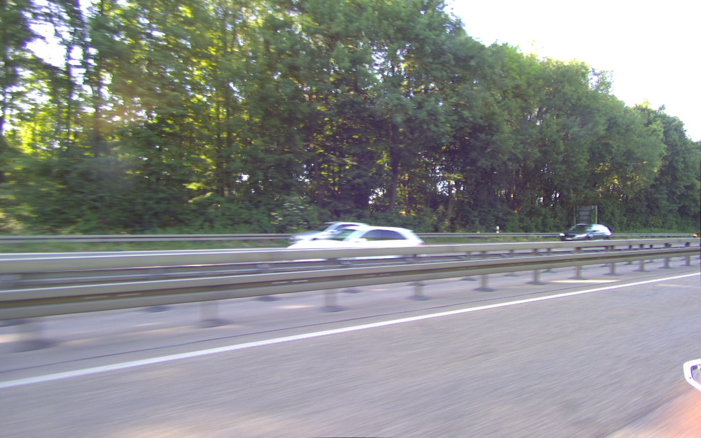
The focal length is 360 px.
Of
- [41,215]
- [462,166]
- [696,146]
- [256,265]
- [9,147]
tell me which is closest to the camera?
[256,265]

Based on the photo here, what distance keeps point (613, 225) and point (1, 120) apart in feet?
206

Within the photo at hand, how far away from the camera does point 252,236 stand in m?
20.3

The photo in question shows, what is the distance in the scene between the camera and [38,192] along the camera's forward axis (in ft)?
58.5

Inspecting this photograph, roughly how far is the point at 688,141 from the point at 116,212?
81368mm

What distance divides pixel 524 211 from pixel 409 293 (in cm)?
4044

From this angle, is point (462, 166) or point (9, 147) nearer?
point (9, 147)

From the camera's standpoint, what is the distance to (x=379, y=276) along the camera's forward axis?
6.49 m

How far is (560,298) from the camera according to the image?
23.1ft

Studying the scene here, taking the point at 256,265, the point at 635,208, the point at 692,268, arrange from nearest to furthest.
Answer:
the point at 256,265, the point at 692,268, the point at 635,208

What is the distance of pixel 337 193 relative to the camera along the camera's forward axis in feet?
106

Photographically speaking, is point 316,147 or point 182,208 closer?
point 182,208

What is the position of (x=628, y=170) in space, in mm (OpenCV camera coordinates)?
(35965, -6411, 46981)

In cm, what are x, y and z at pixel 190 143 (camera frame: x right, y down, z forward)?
(-987, -456, 2174)

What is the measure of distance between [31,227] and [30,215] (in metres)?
1.14

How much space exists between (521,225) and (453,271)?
35.4m

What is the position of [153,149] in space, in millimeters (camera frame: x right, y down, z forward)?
(-10755, -3740, 19389)

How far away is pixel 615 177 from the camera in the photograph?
156 feet

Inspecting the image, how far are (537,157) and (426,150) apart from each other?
34.1 feet

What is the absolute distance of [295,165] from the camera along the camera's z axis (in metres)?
24.3

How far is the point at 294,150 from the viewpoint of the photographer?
24060 millimetres

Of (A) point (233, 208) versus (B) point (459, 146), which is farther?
(B) point (459, 146)

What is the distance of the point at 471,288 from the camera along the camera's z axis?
808 cm
